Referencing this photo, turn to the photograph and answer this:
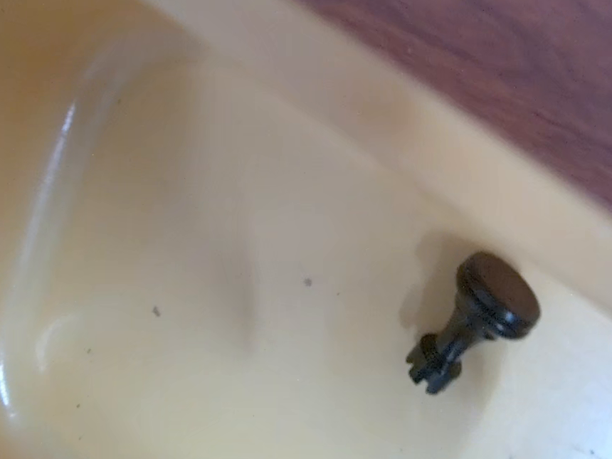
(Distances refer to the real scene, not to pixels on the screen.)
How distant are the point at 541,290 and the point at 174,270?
0.087 meters

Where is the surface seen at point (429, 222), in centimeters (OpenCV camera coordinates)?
(2.7, -0.1, 9.9)

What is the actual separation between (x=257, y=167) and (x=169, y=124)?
0.072ft

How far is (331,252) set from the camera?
110mm

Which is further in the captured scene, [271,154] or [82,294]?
[82,294]

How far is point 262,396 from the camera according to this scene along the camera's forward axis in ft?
0.422

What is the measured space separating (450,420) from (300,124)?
0.074 metres

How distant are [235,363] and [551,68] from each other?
0.099 metres

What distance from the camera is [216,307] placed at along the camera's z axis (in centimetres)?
12.6

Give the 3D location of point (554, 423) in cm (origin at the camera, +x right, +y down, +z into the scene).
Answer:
(5.7, 4.2, 10.2)

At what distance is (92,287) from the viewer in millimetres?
138

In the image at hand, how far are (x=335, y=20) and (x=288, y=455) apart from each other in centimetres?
10.2

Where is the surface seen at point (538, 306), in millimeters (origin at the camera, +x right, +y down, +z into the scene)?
(48, 15, 93)

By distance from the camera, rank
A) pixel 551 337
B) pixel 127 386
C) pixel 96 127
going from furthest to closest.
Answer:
1. pixel 127 386
2. pixel 96 127
3. pixel 551 337

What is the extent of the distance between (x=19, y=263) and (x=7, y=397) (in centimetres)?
4.1

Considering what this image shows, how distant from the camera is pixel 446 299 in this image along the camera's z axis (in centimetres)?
10.3

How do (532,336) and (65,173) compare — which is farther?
(65,173)

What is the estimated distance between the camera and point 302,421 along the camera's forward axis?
0.127 m

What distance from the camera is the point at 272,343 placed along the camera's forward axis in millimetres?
123

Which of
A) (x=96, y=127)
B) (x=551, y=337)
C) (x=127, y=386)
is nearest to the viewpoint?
(x=551, y=337)

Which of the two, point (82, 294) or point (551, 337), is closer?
point (551, 337)

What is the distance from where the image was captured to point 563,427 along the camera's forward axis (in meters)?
0.101

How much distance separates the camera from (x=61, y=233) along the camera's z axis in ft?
0.443
